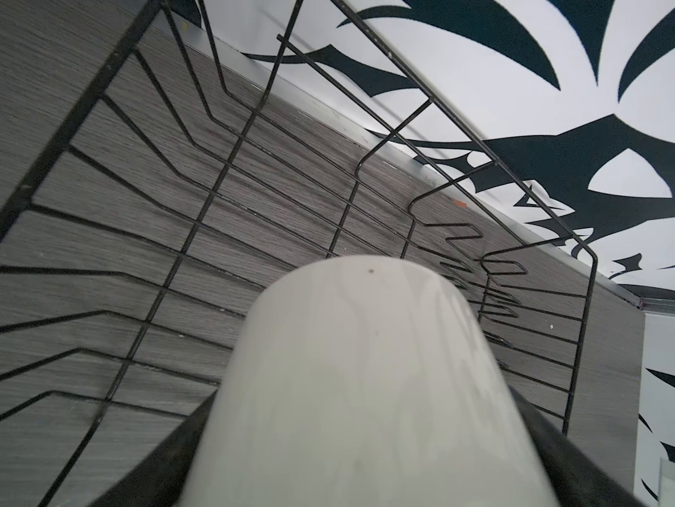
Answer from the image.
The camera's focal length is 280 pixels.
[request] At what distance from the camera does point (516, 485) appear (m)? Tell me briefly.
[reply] The z-distance from the camera to point (516, 485) is 0.050 metres.
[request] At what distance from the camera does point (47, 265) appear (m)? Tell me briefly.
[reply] The z-distance from the camera to point (47, 265) is 0.211 metres.
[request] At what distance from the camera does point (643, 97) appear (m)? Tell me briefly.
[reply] The z-distance from the camera to point (643, 97) is 0.205 metres.
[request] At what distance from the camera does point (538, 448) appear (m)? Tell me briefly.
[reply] The z-distance from the camera to point (538, 448) is 0.066 metres.
